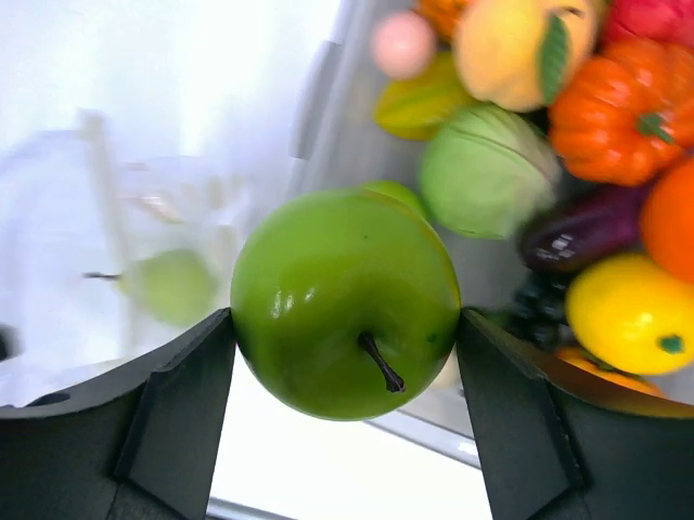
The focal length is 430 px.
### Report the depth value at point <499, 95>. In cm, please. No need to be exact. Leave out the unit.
27

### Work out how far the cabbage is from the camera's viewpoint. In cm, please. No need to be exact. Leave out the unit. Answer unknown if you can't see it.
28

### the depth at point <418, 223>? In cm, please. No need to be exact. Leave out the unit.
13

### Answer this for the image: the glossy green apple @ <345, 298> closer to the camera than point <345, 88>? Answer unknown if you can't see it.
yep

